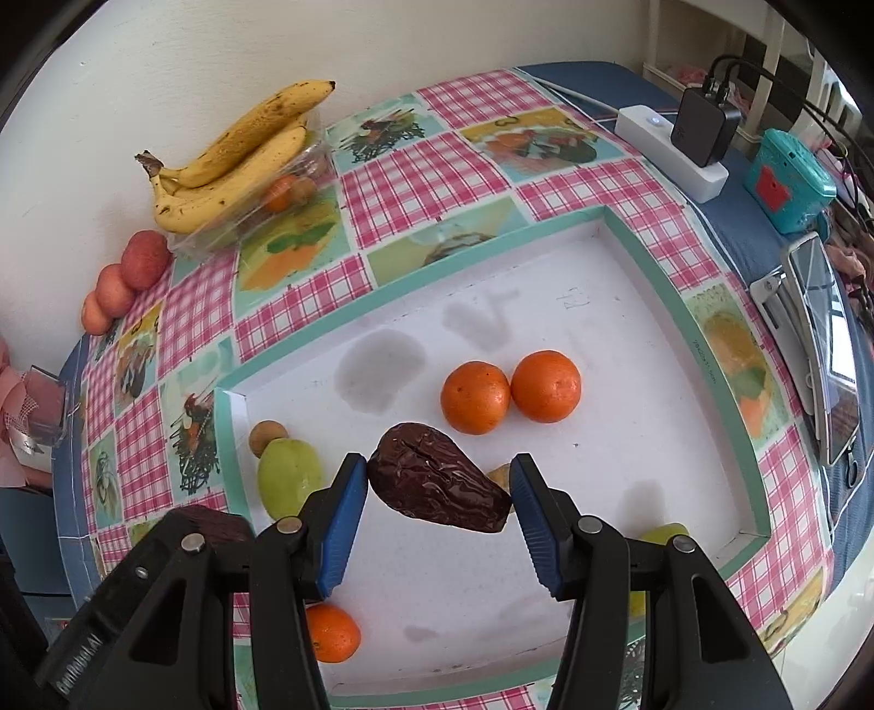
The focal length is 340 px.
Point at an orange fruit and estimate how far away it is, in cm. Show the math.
Pixel: (547, 383)
Endpoints: (526, 356), (566, 416)
Apparent size = √((566 − 526)² + (416 − 356)²) = 72 px
Real size ≈ 3.4 cm
Distance from the camera = focal length × real size / apparent size = 340 × 3.4 / 72 = 16.1 cm
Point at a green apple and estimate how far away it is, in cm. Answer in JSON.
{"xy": [289, 467], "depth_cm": 15.9}
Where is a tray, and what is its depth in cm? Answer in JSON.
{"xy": [453, 612], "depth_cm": 15.1}
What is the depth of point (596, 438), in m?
0.163
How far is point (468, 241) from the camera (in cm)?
21.1
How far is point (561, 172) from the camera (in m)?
0.209
